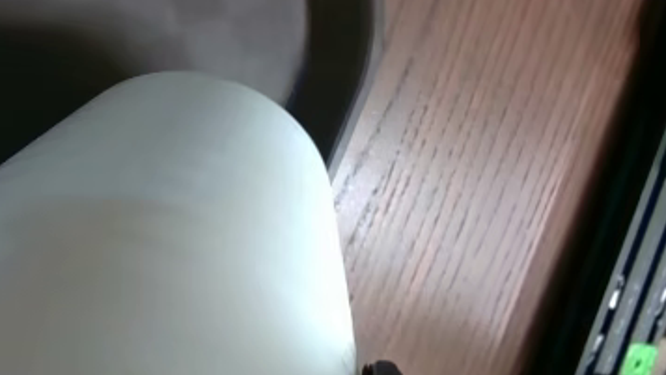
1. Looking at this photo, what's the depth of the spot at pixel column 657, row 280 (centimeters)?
About 26.0 cm
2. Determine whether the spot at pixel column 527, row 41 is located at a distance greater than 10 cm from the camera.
Yep
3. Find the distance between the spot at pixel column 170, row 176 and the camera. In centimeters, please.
About 8.2 cm
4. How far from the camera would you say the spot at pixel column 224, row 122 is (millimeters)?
About 109 mm
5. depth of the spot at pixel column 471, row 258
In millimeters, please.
About 217 mm
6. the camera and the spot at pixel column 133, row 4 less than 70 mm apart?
Nope
